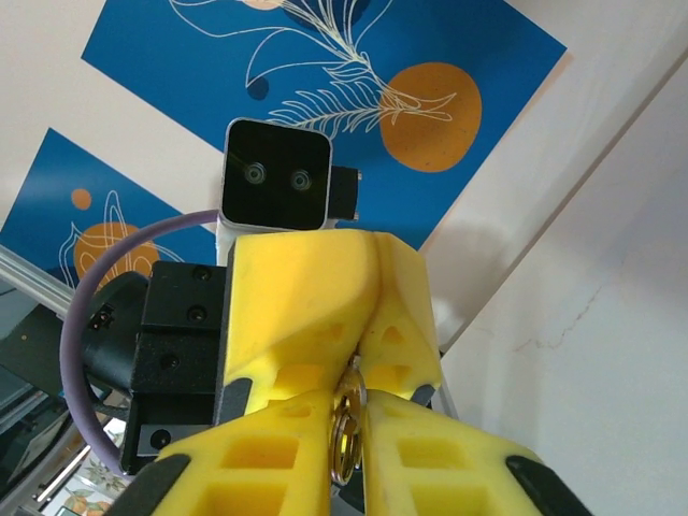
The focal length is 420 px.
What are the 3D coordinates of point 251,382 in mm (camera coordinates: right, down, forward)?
(-18, 25, 83)

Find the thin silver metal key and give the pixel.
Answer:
(346, 429)

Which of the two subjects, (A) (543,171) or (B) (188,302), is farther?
(A) (543,171)

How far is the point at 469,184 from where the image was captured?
26.35 inches

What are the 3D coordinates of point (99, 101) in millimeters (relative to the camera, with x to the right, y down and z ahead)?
(-385, -249, 664)

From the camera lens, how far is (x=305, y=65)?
0.638 m

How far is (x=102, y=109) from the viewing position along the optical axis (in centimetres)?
66.7

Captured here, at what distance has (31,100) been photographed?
67.1cm

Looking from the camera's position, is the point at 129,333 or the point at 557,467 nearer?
the point at 129,333

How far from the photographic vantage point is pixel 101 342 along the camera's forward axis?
0.197m

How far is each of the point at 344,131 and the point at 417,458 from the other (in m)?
0.632

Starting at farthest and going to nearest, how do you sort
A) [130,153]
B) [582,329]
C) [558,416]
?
[130,153] > [582,329] > [558,416]

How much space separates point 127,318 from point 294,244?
0.496 feet

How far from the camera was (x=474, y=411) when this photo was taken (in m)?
0.526

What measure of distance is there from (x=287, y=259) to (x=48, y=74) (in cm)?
78.4

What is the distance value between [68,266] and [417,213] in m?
0.614

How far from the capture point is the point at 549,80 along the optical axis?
2.053 ft

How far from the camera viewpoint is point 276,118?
659 mm
